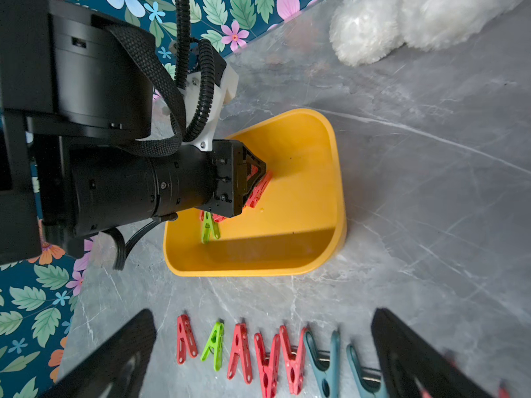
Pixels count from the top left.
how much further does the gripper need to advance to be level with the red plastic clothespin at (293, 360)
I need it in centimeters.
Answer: about 7.1 centimeters
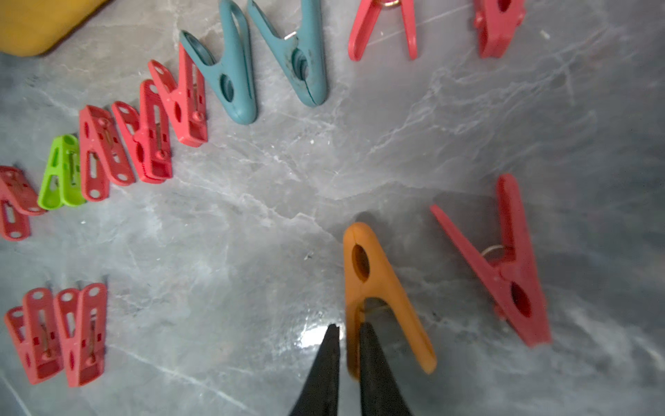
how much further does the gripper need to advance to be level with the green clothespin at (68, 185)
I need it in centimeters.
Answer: about 7.9 centimeters
